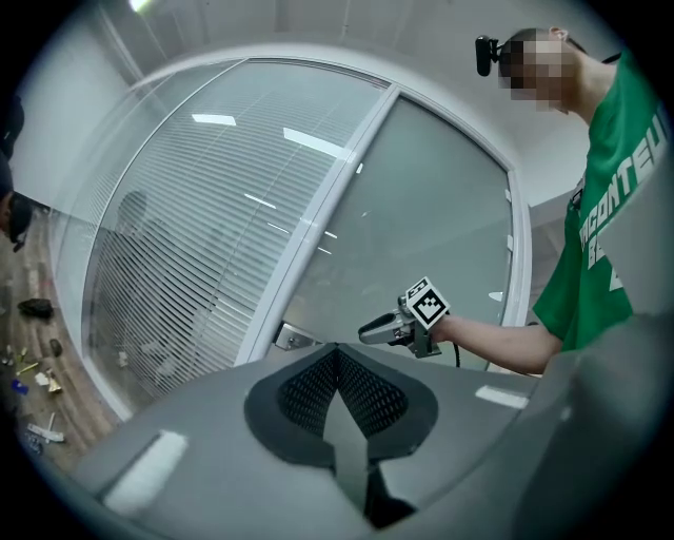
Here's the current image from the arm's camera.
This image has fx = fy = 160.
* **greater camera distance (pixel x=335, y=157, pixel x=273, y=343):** Pixel x=335, y=157.
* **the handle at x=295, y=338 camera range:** 42.0cm.
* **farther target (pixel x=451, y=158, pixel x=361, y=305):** Pixel x=451, y=158.
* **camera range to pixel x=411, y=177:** 53.0cm.
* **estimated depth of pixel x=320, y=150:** 47.1cm.
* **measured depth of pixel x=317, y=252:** 46.5cm.
